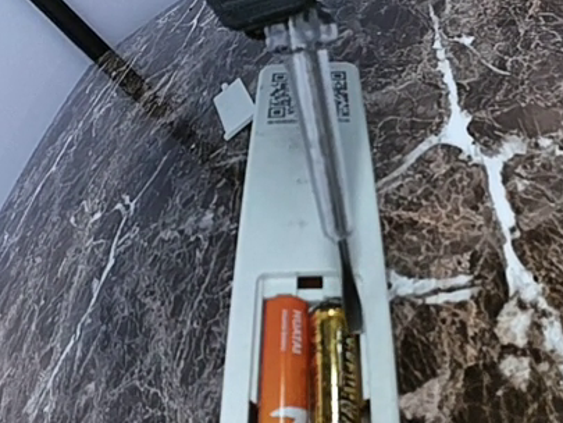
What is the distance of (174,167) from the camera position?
30.5 centimetres

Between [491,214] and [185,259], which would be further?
[185,259]

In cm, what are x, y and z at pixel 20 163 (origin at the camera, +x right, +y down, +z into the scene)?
(-39.3, -6.8, 64.1)

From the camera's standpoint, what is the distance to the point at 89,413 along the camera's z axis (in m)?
0.215

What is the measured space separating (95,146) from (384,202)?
13.74 inches

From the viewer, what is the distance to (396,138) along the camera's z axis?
19.5 cm

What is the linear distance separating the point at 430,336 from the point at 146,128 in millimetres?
305

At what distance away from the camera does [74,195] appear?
40.2 centimetres

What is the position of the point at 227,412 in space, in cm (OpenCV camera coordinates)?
(-1.1, 4.0, 8.8)

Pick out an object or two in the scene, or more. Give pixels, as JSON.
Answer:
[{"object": "white remote control", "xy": [309, 203]}]

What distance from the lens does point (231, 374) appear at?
9.4 cm

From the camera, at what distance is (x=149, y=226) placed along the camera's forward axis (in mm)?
281

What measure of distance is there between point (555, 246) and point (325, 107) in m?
0.088

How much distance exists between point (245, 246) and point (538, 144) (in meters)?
0.109

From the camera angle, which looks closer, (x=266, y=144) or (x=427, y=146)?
(x=266, y=144)

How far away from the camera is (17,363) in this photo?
11.63 inches

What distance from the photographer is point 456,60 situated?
0.199 m

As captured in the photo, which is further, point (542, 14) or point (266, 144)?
point (542, 14)
